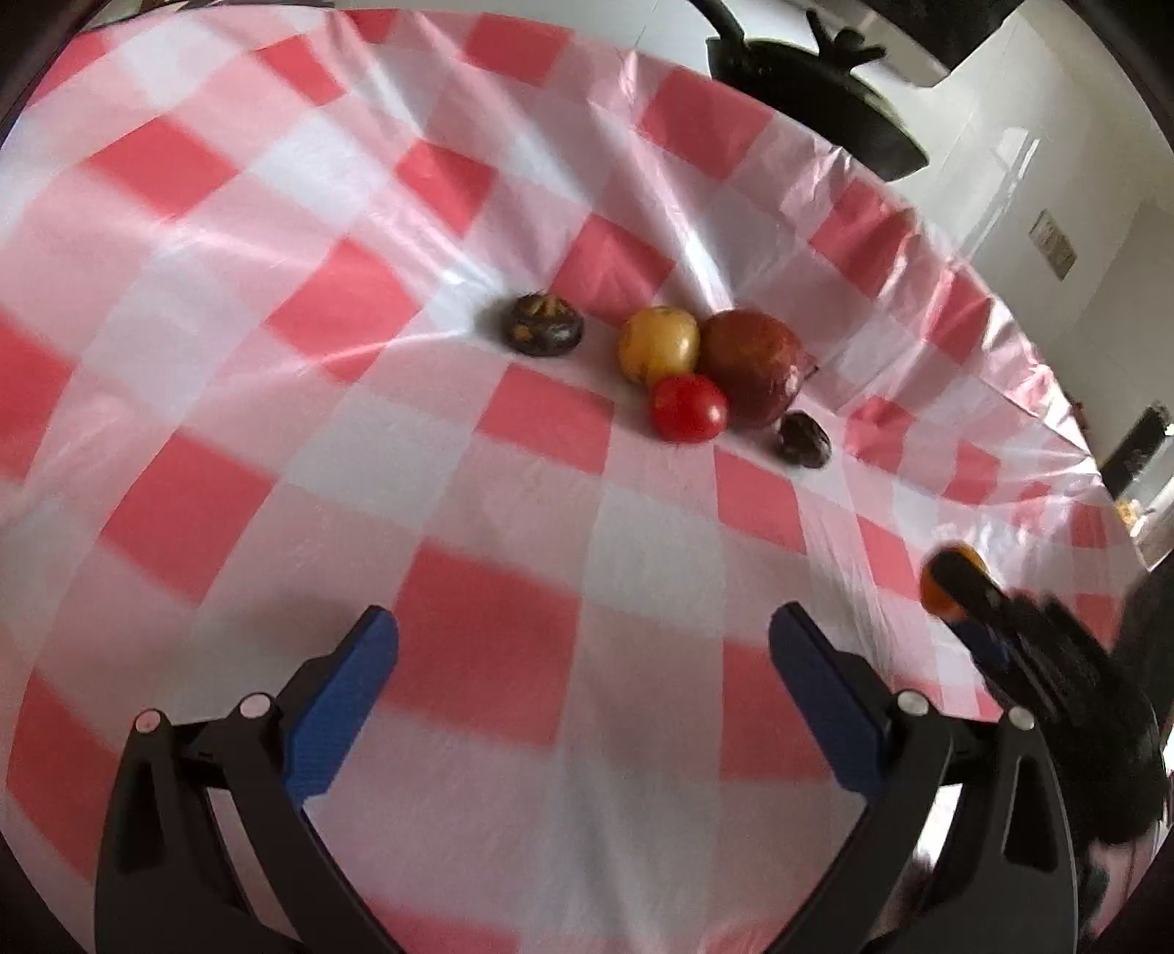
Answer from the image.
Q1. Any idea how wide the yellow fruit located at <658, 344> is in m? Just the number.
A1. 0.043

Q2. Calculate the distance from the apple located at <752, 367> to the yellow fruit located at <658, 344>. Use m. Just the number.
A2. 0.048

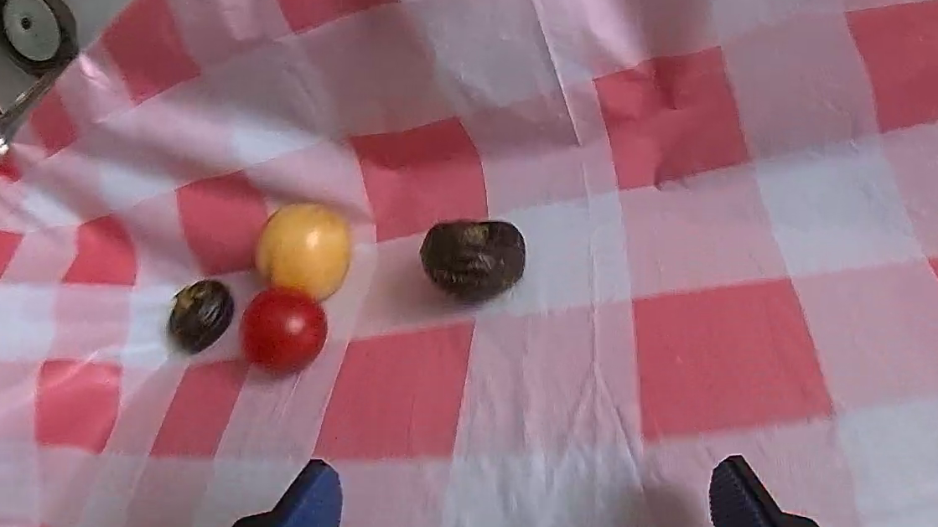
Q3. Calculate the distance from the yellow fruit located at <303, 250> to the larger dark wrinkled fruit located at <473, 262>. Use m. Just the number.
A3. 0.081

